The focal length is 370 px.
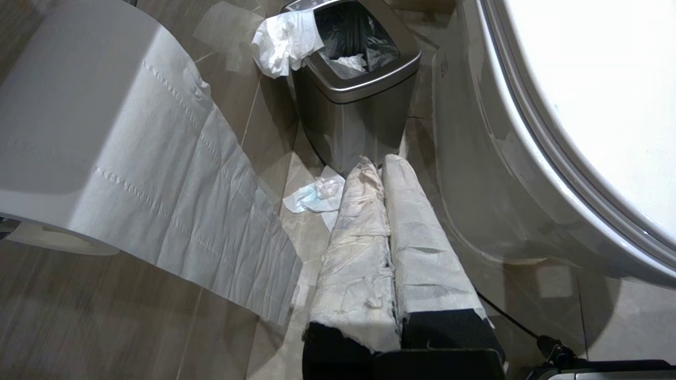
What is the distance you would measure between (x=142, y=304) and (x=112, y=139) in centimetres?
23.1

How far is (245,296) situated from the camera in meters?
0.309

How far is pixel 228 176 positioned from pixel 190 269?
0.211 feet

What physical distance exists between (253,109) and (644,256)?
19.07 inches

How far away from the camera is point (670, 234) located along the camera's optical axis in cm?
27.5

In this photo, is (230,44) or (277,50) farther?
(277,50)

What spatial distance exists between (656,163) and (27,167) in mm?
405

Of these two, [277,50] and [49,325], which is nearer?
[49,325]

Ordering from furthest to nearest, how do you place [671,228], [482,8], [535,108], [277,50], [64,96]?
[277,50]
[482,8]
[535,108]
[671,228]
[64,96]

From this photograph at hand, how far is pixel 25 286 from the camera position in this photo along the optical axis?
0.689ft

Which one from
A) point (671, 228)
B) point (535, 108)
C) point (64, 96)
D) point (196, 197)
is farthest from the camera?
point (535, 108)

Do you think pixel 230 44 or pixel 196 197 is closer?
pixel 196 197

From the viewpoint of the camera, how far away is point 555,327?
64.6 cm

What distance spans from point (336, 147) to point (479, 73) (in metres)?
0.307

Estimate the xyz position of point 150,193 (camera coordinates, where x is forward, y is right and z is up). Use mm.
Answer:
(162, -83, -2)

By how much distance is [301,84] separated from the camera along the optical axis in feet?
1.994

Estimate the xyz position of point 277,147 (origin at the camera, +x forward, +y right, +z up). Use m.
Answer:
(0.687, -0.113, 0.079)

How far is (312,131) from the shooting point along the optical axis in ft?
2.322

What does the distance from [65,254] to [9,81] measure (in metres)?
0.136

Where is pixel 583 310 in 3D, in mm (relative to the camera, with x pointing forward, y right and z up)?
(658, 452, -221)

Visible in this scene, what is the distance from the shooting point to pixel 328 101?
559mm

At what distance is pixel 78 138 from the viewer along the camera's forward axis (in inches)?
5.27

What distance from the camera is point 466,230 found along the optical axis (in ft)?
2.337
